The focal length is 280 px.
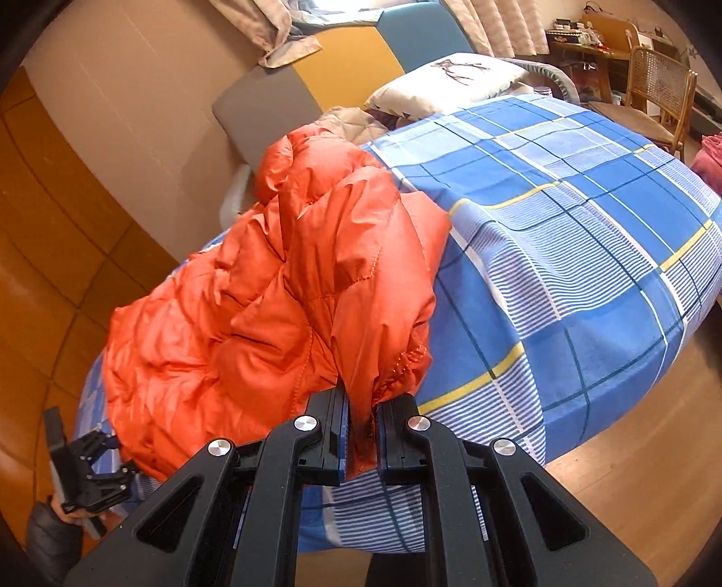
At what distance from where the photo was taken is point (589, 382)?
121 millimetres

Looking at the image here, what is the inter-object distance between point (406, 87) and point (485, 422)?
34.31 inches

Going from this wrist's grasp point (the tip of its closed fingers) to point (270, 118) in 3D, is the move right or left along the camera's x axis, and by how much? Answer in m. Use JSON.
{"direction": "left", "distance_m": 0.360}

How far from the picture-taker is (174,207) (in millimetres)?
1356

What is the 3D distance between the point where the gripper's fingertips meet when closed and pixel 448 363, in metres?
0.076

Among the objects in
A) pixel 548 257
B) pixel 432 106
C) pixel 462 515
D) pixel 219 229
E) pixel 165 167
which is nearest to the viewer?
pixel 462 515

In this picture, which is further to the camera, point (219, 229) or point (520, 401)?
point (219, 229)

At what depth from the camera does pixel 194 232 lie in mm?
1510

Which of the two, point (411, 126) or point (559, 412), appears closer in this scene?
point (559, 412)

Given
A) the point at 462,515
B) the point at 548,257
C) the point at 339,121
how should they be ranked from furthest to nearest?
the point at 339,121
the point at 548,257
the point at 462,515

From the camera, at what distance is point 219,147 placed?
46.59 inches

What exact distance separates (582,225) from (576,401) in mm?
158

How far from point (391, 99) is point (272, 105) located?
0.499 meters

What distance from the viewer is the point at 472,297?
0.198m

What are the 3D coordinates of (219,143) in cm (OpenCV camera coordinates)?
(-74.4, -82.6, 116.6)

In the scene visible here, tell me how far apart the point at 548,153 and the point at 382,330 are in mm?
348

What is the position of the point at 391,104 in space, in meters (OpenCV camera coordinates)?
(0.092, -0.593, 0.694)

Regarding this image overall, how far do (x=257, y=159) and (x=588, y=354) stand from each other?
1.189 metres

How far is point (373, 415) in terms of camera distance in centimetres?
9.5

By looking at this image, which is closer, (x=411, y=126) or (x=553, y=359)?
(x=553, y=359)

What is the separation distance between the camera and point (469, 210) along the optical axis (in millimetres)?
236

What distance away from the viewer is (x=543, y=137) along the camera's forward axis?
11.34 inches

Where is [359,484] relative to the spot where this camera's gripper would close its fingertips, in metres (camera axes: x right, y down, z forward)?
(-0.002, 0.078, 0.021)

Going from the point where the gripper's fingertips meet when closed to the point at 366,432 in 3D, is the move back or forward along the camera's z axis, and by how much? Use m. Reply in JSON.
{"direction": "back", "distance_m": 0.031}

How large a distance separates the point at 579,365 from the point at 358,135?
94.3cm

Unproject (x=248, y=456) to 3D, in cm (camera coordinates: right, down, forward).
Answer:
(-3.3, 4.5, 6.9)

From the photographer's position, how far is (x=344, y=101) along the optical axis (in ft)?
2.930
